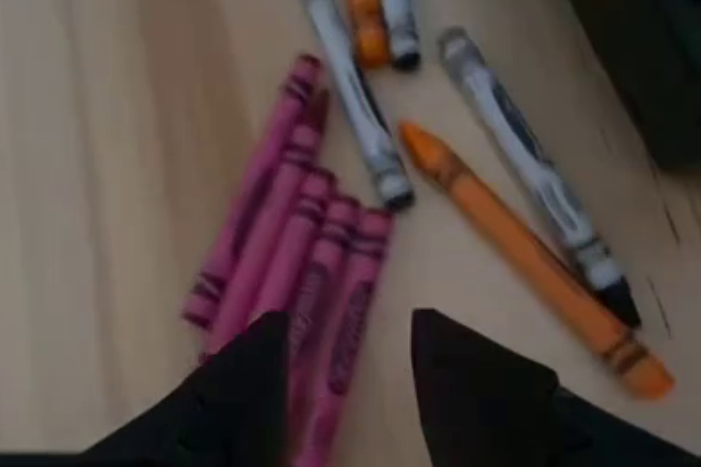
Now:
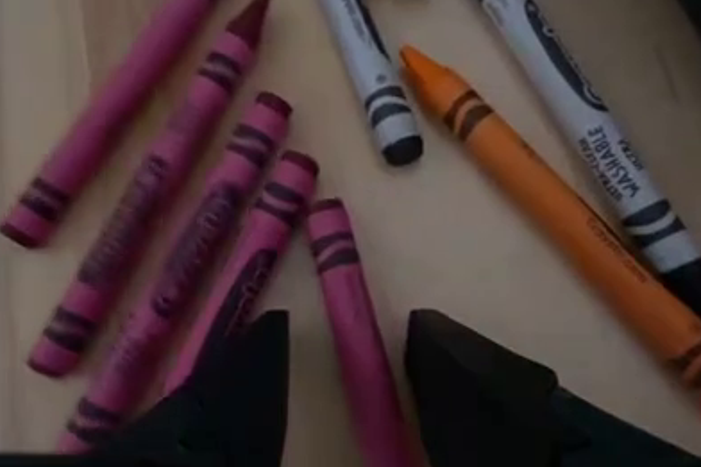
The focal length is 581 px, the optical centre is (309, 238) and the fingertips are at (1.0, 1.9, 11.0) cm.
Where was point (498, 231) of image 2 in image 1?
[474, 258]
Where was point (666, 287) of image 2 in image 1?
[596, 298]
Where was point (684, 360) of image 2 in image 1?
[610, 353]
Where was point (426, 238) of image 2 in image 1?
[420, 265]
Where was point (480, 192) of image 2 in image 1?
[460, 229]
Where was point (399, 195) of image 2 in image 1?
[400, 233]
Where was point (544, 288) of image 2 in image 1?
[509, 300]
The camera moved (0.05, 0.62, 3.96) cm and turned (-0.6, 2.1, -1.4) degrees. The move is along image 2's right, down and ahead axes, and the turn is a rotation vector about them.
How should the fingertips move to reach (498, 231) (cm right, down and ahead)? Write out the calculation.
Match in image 1: (474, 258)
Lens distortion: small
Corrected for the turn = (474, 258) rotated by (0.6, -2.1, 1.4) degrees = (451, 255)
Shift in x = 451 - 498 = -47 px
Pixels from centre = 451 - 309 = 142 px
Depth = (focal length * move right - pixels from centre * move ahead) / shift = (581 * 0.05 - 142 * 3.96) / (-47) = (29.05 - 562.32) / (-47) = -533.27 / (-47) = 11.3 cm
Right of the camera = (x - centre x) * depth / focal length = (498 - 309) * 11.3 / 581 = 3.7 cm
Down from the camera = (y - centre y) * depth / focal length = (231 - 238) * 11.3 / 581 = -0.1 cm
From the fingertips = (right, down, depth) - fingertips = (3.7, -0.1, 11.3) - (1.0, 1.9, 11.0) = (2.7, -2.0, 0.3) cm
Between the fingers? maybe
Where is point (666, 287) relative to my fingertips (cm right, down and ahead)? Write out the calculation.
Match in image 1: (596, 298)
Lens distortion: small
Corrected for the turn = (596, 298) rotated by (0.6, -2.1, 1.4) degrees = (568, 297)
Shift in x = 568 - 666 = -98 px
Pixels from centre = 568 - 309 = 259 px
Depth = (focal length * move right - pixels from centre * move ahead) / shift = (581 * 0.05 - 259 * 3.96) / (-98) = (29.05 - 1025.64) / (-98) = -996.59 / (-98) = 10.2 cm
Right of the camera = (x - centre x) * depth / focal length = (666 - 309) * 10.2 / 581 = 6.3 cm
Down from the camera = (y - centre y) * depth / focal length = (287 - 238) * 10.2 / 581 = 0.9 cm
From the fingertips = (right, down, depth) - fingertips = (6.3, 0.9, 10.2) - (1.0, 1.9, 11.0) = (5.3, -1.0, -0.8) cm
Between the fingers? no
